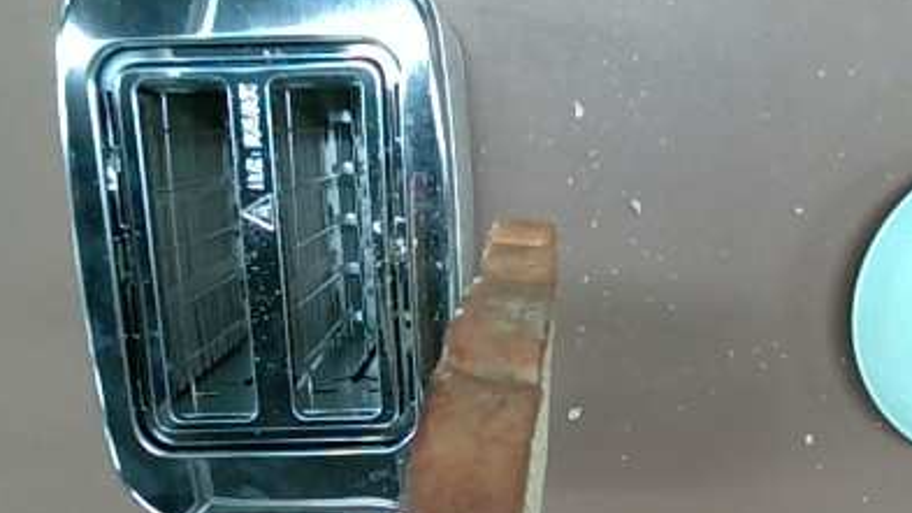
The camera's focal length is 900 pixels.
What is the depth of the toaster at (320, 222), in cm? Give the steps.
Real span: about 15.6 cm
Edges: (74, 252), (464, 206)
Span in pixels = sqrt((464 - 74)^2 + (252 - 206)^2) = 393 px
Distance = focal length * real span / span in pixels = 900 * 15.6 / 393 = 35.7 cm
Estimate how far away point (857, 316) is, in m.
0.543
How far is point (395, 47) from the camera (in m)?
0.341
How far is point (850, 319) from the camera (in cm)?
55.7
